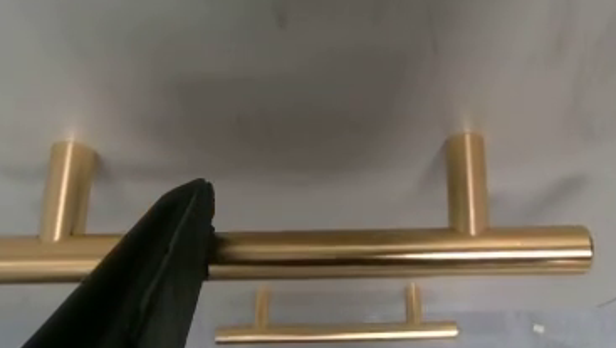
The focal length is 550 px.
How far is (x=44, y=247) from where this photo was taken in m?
0.140

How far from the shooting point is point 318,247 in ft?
0.431

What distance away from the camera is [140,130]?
153mm

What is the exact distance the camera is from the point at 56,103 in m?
0.145

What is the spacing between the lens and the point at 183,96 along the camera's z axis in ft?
0.459

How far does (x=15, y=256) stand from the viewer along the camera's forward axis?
0.140 metres
